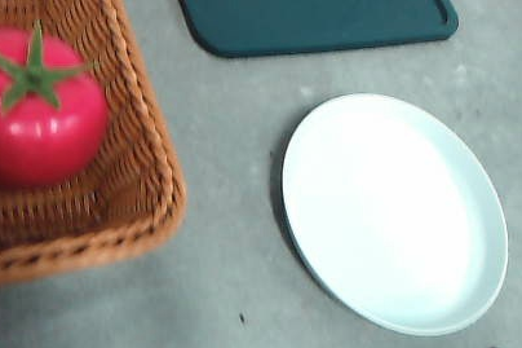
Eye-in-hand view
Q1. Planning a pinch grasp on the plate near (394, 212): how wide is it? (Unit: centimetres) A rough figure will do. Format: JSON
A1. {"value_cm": 19}

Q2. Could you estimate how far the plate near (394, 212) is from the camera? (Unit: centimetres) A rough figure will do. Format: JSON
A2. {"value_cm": 44}

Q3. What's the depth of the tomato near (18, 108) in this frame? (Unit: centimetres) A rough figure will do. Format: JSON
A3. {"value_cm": 27}

